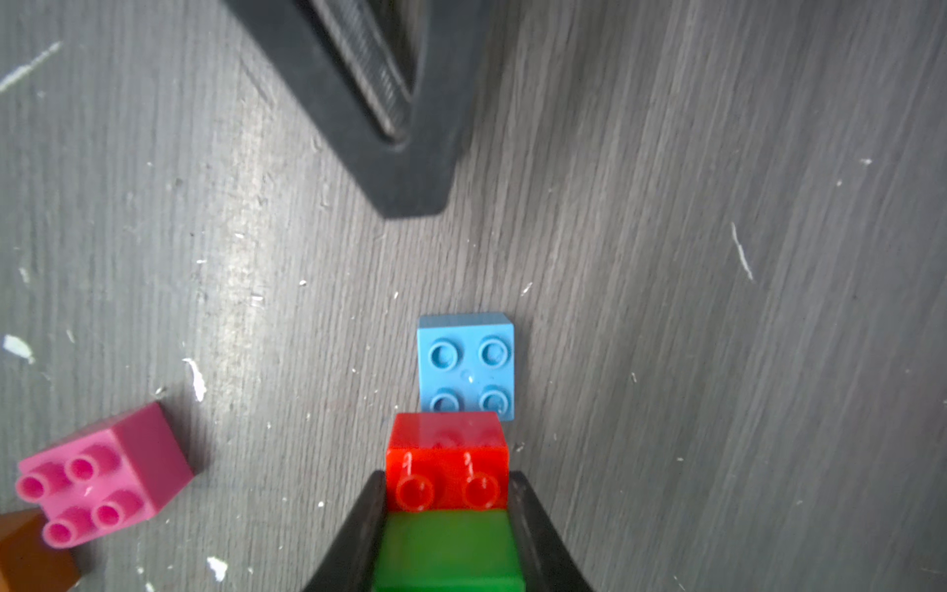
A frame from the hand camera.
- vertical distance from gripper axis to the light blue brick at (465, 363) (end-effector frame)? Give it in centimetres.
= up: 2.2
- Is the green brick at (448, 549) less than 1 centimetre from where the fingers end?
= no
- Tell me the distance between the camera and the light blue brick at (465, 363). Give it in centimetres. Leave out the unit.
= 10.8
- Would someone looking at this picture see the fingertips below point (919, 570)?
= no
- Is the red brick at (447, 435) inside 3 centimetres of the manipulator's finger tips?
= yes
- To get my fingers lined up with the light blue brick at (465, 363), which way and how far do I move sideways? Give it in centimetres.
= right: 0.1
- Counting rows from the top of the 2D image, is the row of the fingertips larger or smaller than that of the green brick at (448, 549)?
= smaller
